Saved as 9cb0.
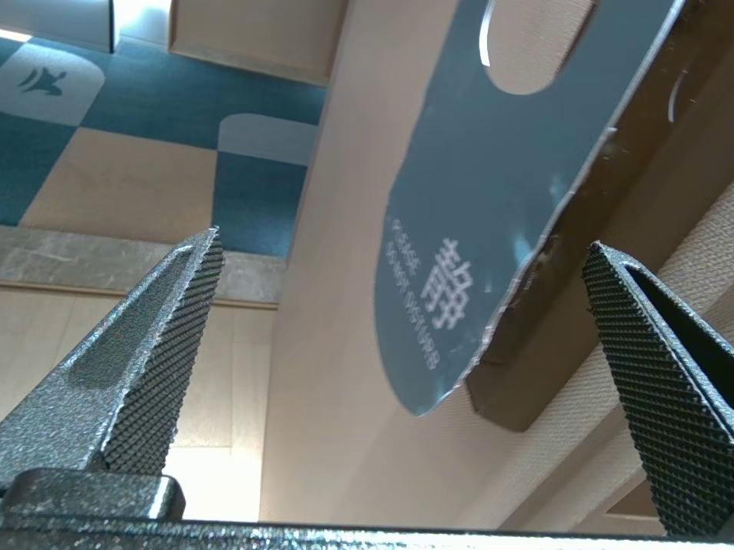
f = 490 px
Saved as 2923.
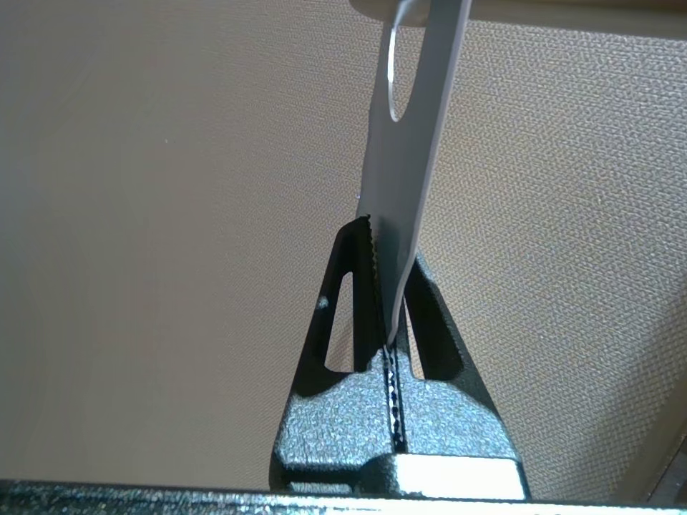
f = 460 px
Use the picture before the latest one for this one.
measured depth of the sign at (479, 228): 0.15 metres
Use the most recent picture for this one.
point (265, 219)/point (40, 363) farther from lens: Point (40, 363)
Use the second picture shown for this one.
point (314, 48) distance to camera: 0.18 metres
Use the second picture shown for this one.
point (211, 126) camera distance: 0.23 metres
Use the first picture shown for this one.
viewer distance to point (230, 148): 2.15 metres
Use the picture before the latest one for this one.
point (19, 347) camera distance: 1.10 metres
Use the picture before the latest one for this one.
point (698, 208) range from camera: 0.14 metres
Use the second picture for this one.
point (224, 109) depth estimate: 0.22 metres
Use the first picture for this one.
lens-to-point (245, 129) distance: 2.33 metres
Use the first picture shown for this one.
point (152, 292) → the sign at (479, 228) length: 0.10 metres
